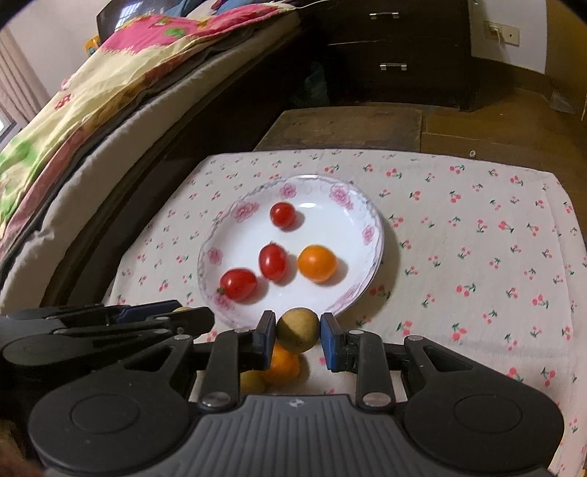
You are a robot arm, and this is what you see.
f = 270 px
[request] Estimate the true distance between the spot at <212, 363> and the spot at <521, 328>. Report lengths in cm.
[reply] About 23.9 cm.
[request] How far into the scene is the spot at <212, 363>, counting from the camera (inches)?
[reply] Close to 2.9 in.
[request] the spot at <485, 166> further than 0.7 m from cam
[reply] no
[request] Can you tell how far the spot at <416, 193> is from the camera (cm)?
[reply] Close to 28.3 cm.
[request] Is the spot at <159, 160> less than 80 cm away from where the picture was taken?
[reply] yes
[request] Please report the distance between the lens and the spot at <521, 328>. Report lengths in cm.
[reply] Close to 16.8 cm.
